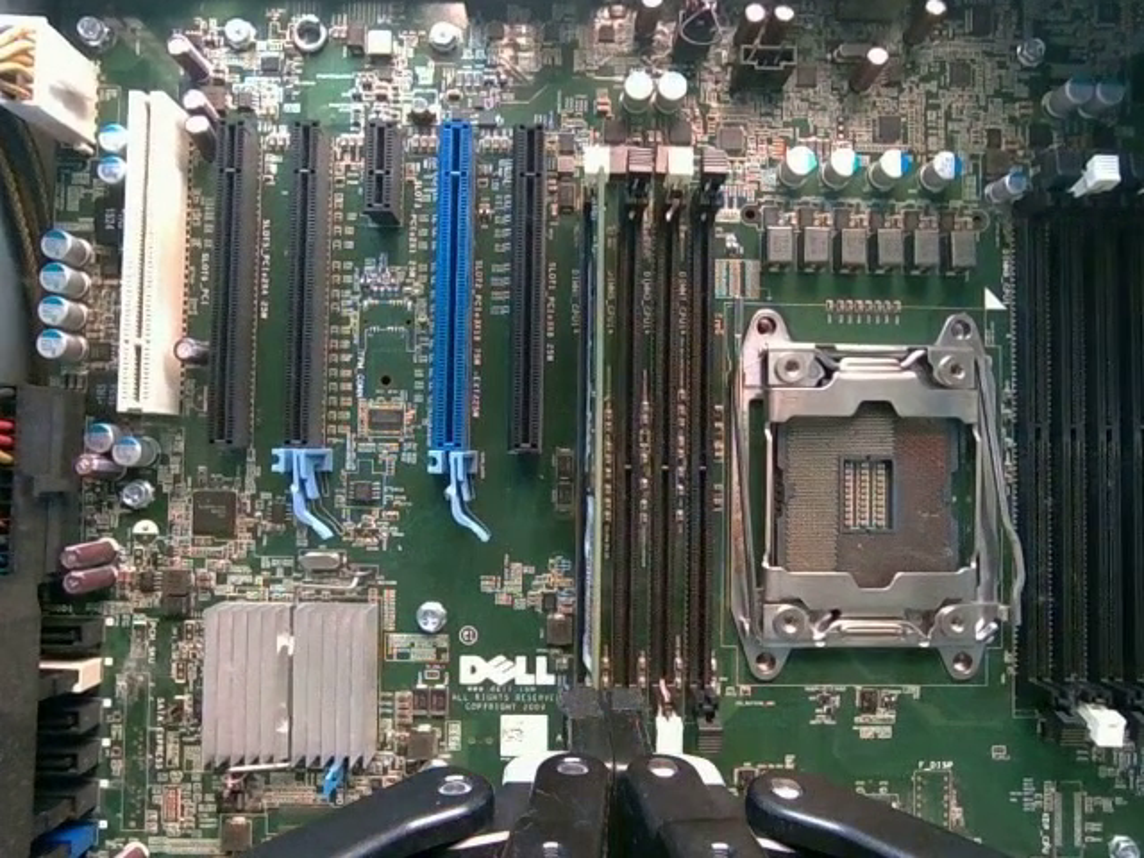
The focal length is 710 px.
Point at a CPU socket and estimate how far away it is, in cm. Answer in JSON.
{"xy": [867, 481], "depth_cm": 19.7}
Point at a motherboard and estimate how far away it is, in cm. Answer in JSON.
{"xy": [510, 358], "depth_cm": 19.3}
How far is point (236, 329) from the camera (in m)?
0.190
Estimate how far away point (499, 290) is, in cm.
20.0
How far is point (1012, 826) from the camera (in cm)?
19.7
